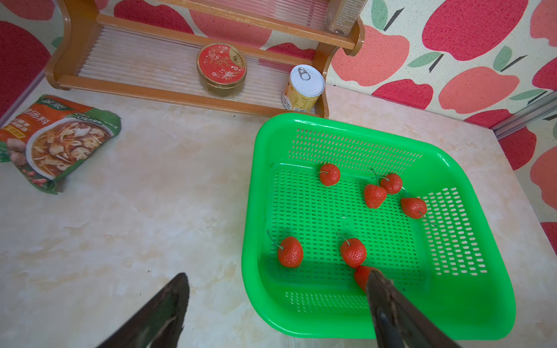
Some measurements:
Input: How far ahead of the fingertips, along the gripper's axis, is the green basket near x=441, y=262?
Output: 16.6 cm.
Input: Which vertical adjustment, up or down in the camera picture, aims the jaws straight at the can near x=304, y=90?
Output: Up.
Input: Should you shift left or right to be lined up with the green basket?
Output: Right.
Input: Relative to the hand, does the crinkled soup packet fall on the left or right?
Output: Left.
Input: How far does the hand need to go straight ahead to be even with the can near x=304, y=90?
Output: 34.8 cm.
Input: Does the can near x=304, y=90 sit on the left-hand side of the gripper in this picture?
Output: No.
Input: In the wrist-mounted camera's picture, how far above or below the tool's aim does the crinkled soup packet appear?
Output: Up: 0.2 cm.
Input: What's the approach distance from the fingertips to the crinkled soup packet?
Output: 21.1 cm.
